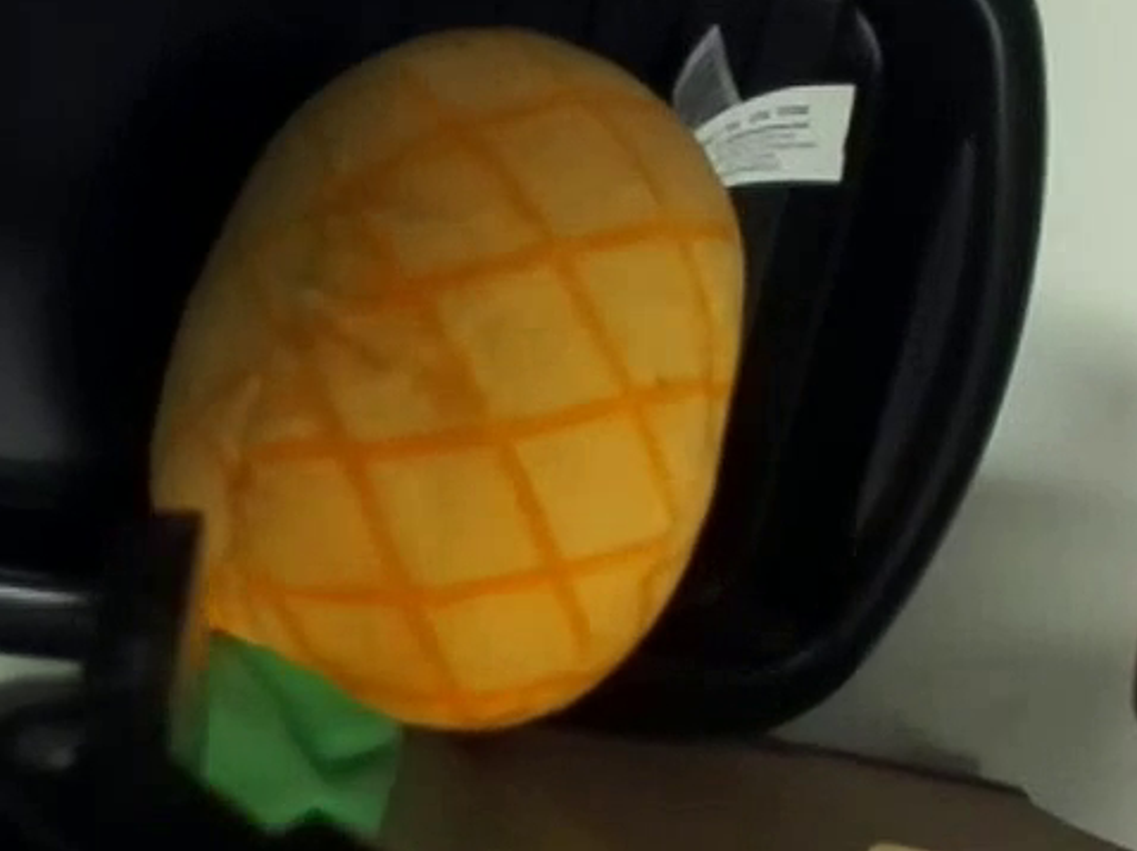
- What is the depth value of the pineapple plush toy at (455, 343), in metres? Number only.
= 0.221
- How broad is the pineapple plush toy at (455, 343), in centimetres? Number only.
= 7.6
